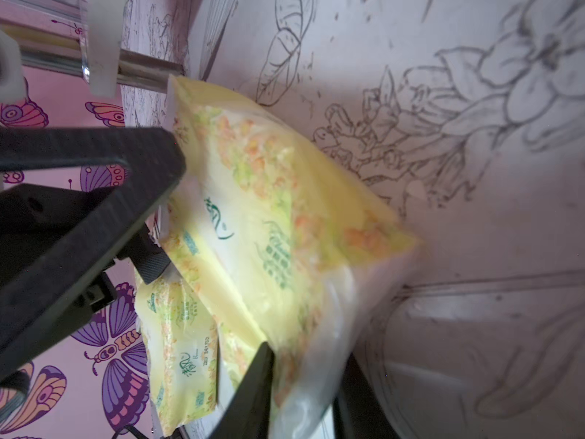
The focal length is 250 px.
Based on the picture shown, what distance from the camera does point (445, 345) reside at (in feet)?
0.224

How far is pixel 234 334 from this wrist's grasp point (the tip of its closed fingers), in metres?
0.032

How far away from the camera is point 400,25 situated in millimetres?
69

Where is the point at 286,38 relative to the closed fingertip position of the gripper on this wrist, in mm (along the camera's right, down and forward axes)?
(-7, -125, 14)

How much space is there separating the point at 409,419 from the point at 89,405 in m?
0.707

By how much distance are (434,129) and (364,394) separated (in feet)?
0.231

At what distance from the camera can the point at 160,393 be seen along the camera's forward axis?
0.199 m

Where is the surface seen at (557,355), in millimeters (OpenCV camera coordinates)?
(57, 27, 50)

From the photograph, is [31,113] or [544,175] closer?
[544,175]

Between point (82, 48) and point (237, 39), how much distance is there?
115 millimetres

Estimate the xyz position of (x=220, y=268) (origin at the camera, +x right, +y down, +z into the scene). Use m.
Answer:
(-0.032, 0.020, 0.112)

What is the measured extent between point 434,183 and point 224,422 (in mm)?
79

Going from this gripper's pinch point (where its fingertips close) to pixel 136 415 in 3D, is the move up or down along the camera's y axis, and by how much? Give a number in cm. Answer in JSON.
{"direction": "down", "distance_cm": 36.3}

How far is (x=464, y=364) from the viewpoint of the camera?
2.55 inches

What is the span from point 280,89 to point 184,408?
0.227 metres

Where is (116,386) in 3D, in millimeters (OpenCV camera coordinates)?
(-383, 340, 560)

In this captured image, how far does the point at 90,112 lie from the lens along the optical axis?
0.577m

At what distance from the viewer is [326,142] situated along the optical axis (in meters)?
0.096

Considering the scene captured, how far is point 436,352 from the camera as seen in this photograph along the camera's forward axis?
7.0 centimetres

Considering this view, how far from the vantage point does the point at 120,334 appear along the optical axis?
0.569m

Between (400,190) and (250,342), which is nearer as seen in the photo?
(400,190)

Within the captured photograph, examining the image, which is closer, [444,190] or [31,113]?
[444,190]

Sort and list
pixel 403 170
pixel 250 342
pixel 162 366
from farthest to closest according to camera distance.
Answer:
pixel 162 366 → pixel 250 342 → pixel 403 170

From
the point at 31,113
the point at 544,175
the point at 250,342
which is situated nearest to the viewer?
the point at 544,175

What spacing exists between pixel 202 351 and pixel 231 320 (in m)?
0.108

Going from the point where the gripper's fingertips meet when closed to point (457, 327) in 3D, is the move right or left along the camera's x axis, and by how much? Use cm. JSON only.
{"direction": "right", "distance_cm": 4.0}

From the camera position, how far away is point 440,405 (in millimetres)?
71
